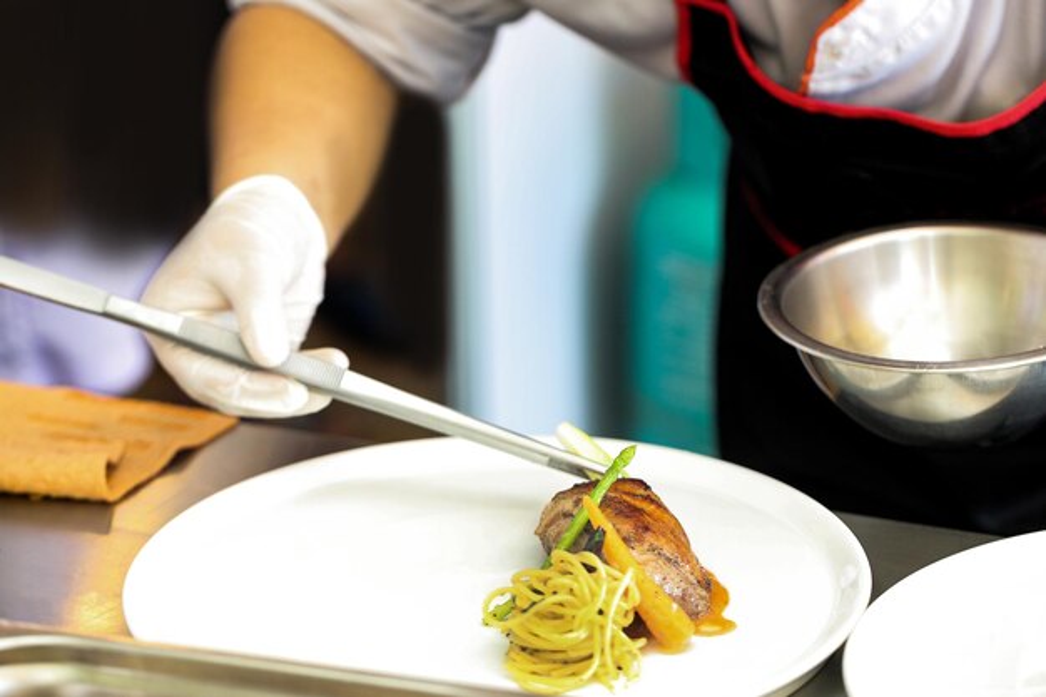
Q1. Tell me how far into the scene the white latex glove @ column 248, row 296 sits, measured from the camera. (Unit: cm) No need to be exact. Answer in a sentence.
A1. From where the picture was taken, the white latex glove @ column 248, row 296 is about 117cm away.

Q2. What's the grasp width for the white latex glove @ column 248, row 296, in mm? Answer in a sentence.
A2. The width across the white latex glove @ column 248, row 296 works out to 85mm.

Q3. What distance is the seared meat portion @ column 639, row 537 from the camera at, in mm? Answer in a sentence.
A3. The z-distance from the camera to the seared meat portion @ column 639, row 537 is 1049mm.

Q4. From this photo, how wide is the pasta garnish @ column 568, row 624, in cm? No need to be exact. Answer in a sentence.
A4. The width across the pasta garnish @ column 568, row 624 works out to 7cm.

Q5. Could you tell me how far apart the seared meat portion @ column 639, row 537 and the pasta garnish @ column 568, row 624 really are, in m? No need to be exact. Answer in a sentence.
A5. distance from the seared meat portion @ column 639, row 537 to the pasta garnish @ column 568, row 624 is roughly 0.07m

